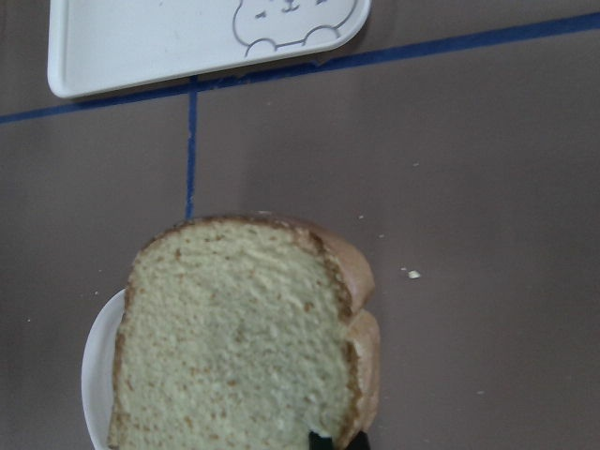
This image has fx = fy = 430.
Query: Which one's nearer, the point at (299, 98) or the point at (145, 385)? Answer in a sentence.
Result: The point at (145, 385) is closer.
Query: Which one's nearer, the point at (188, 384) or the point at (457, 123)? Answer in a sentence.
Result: The point at (188, 384) is closer.
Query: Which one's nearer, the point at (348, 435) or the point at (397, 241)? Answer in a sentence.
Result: The point at (348, 435) is closer.
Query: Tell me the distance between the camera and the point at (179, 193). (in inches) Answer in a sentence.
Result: It's 16 in away.
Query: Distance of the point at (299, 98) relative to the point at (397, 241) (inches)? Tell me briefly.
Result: Close to 5 in.
